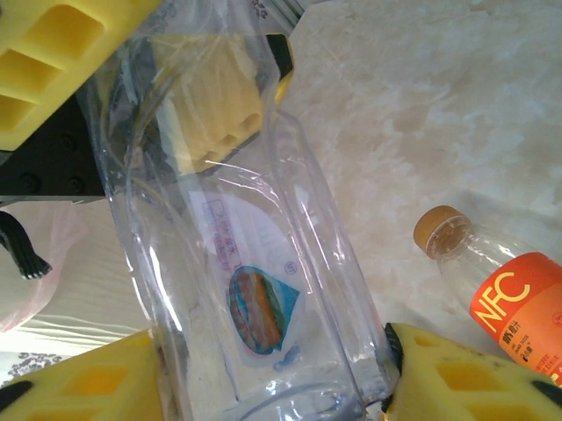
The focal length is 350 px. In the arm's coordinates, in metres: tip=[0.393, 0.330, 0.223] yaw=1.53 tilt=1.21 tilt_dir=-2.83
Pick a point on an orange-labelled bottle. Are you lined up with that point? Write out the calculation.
Orange-labelled bottle: at (506, 282)
Where the gripper would land if it went straight down: (497, 408)
Error right in the image ≈ 0.039 m
Error up in the image ≈ 0.056 m
Image right, in the arm's axes = (cos(yaw), sin(yaw)) = (cos(1.53), sin(1.53)) = (0.041, 0.999)
Image up, in the arm's axes = (-sin(yaw), cos(yaw)) = (-0.999, 0.041)
Move = error right * image right + error up * image up = 0.039 * (0.041, 0.999) + 0.056 * (-0.999, 0.041) = (-0.054, 0.041) m
New position = tip + move = (0.393, 0.330) + (-0.054, 0.041) = (0.339, 0.371) m
Length of the move = sqrt((-0.054)^2 + 0.041^2) = 0.068 m
Lined up (within 0.02 m)? 0.068 >= 0.02, so no
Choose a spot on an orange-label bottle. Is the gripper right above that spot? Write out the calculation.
Orange-label bottle: at (515, 306)
Where the gripper would land if it went straight down: (497, 408)
Error right in the image ≈ 0.038 m
Error up in the image ≈ 0.042 m
Image right, in the arm's axes = (cos(yaw), sin(yaw)) = (cos(1.53), sin(1.53)) = (0.041, 0.999)
Image up, in the arm's axes = (-sin(yaw), cos(yaw)) = (-0.999, 0.041)
Move = error right * image right + error up * image up = 0.038 * (0.041, 0.999) + 0.042 * (-0.999, 0.041) = (-0.040, 0.040) m
New position = tip + move = (0.393, 0.330) + (-0.040, 0.040) = (0.353, 0.370) m
Length of the move = sqrt((-0.040)^2 + 0.040^2) = 0.057 m
Lined up (within 0.02 m)? 0.057 >= 0.02, so no
